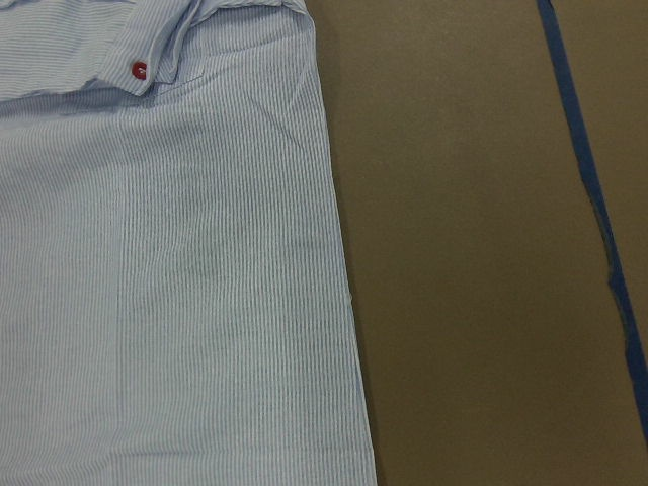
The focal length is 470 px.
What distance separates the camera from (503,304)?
277mm

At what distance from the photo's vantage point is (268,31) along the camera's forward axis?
0.336 meters

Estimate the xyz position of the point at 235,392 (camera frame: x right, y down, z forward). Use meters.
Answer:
(-0.055, 0.092, 0.287)

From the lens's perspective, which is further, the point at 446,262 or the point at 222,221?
the point at 222,221

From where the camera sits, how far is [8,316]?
320 mm

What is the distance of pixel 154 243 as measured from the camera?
0.316 m

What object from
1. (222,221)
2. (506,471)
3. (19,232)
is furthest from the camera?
(19,232)

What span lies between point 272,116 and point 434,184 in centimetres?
11.9

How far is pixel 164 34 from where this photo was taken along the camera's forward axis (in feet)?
1.090

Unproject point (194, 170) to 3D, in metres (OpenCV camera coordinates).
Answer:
(-0.090, -0.049, 0.322)

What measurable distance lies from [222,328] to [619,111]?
0.930 ft

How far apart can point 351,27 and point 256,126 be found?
0.319 feet

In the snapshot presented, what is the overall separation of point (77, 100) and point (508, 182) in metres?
0.306

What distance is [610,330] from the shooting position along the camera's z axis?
26.6 centimetres

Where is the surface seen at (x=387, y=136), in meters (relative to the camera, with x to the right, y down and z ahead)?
(0.041, -0.070, 0.309)

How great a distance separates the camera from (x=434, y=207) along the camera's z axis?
295mm

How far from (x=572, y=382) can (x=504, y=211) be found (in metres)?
0.105

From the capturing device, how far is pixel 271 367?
28.7 cm

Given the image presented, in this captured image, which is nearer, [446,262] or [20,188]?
[446,262]

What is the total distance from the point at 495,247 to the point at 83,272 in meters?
0.271

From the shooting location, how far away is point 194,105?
32.5cm

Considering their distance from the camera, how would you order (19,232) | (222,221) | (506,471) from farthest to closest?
(19,232), (222,221), (506,471)
